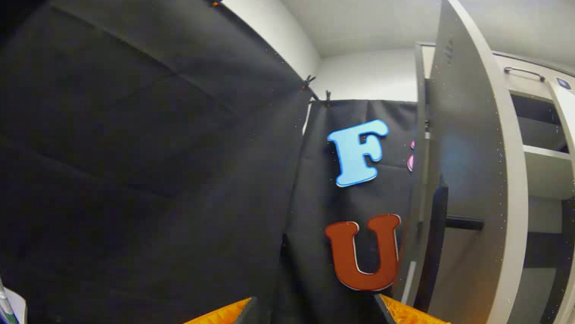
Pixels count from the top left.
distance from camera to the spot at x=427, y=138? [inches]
15.0 in.

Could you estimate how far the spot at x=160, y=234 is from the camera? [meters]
0.553 m.

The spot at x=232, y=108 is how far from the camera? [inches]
30.8 in.

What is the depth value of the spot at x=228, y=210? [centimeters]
76.3 cm.

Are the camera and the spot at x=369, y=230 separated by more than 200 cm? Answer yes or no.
No.

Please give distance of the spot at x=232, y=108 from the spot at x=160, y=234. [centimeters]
48.4 cm.

